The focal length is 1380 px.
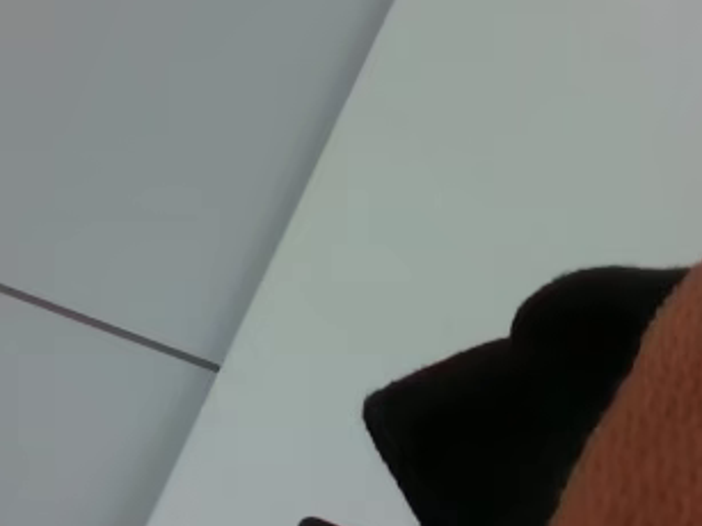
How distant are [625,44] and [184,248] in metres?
0.252

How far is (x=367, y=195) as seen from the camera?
0.616m

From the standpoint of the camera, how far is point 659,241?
1.443ft

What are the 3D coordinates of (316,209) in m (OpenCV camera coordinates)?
(-0.016, -0.025, 0.653)

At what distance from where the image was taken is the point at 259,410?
24.55 inches

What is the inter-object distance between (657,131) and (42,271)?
302mm

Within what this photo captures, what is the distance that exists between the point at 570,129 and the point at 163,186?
221 mm

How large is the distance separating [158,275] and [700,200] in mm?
303

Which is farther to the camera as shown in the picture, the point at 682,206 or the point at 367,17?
the point at 367,17

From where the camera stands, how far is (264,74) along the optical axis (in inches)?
25.80

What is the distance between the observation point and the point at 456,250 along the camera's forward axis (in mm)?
537

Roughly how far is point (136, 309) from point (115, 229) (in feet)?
0.134

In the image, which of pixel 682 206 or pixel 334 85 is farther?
pixel 334 85

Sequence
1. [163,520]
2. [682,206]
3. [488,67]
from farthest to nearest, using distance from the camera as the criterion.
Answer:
[163,520] → [488,67] → [682,206]

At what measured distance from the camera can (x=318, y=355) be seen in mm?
596

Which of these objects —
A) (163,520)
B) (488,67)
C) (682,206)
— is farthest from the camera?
(163,520)

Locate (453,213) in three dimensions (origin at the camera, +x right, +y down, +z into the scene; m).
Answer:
(0.041, -0.020, 0.549)

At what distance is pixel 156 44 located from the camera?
0.632 meters

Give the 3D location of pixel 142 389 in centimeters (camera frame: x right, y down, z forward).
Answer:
(-10.0, 6.1, 66.7)

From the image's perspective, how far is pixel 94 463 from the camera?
66.7 cm

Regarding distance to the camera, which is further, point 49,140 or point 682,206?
point 49,140

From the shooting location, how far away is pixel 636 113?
47.5 centimetres

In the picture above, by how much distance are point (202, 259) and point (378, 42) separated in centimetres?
13.5
